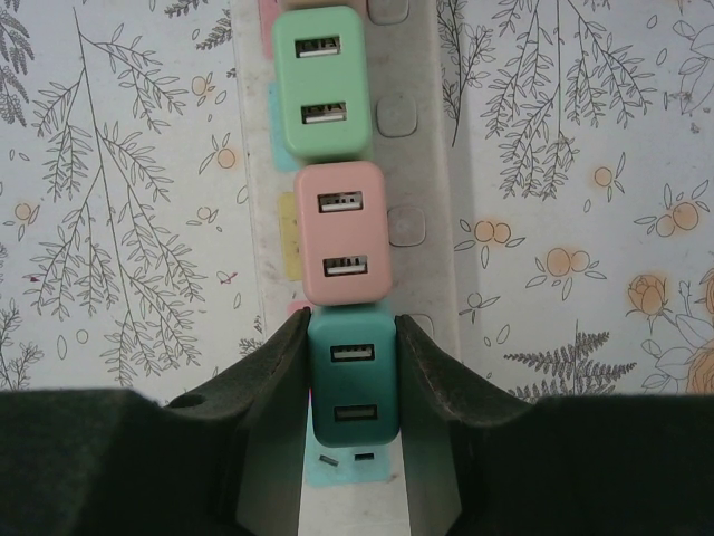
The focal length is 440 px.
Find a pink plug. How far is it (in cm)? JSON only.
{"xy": [340, 233], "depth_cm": 12.2}
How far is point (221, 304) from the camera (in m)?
0.20
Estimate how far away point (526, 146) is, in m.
0.20
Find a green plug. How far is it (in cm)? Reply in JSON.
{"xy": [325, 82], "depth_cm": 12.0}
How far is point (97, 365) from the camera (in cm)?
20.4
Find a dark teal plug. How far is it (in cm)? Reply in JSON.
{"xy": [354, 381], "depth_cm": 12.3}
